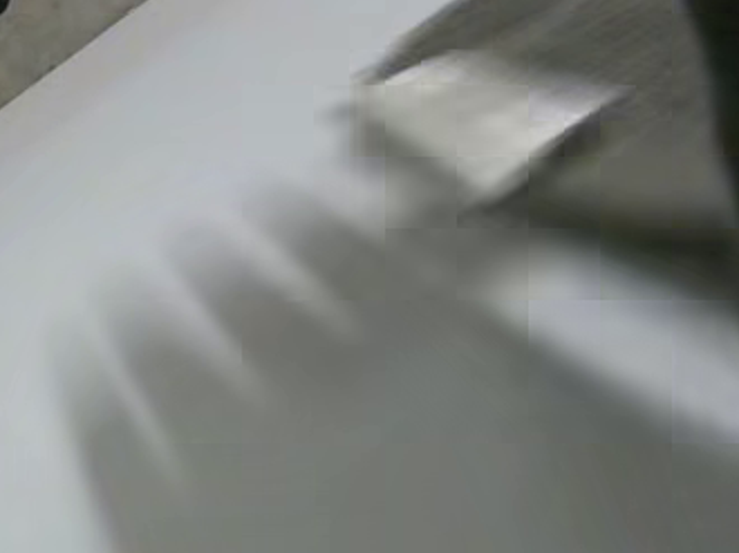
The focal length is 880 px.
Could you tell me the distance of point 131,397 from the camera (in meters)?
0.225

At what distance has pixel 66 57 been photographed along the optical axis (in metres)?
0.595

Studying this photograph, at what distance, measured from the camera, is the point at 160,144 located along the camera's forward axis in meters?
0.354

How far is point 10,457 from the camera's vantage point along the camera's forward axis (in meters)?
0.233

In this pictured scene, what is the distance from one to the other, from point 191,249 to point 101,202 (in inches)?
3.41

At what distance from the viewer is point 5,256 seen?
0.349 meters

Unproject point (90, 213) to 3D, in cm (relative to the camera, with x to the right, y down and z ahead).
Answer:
(-11.0, -2.5, 33.6)

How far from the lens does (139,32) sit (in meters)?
0.537

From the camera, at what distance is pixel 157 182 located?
0.324 meters

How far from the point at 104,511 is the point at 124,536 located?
0.50 inches

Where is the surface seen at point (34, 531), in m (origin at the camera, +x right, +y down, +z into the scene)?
(-0.081, 0.062, 0.205)

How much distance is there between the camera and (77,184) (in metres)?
0.370

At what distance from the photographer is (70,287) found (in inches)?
11.54

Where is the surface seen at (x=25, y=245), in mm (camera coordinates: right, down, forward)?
(-142, -13, 348)
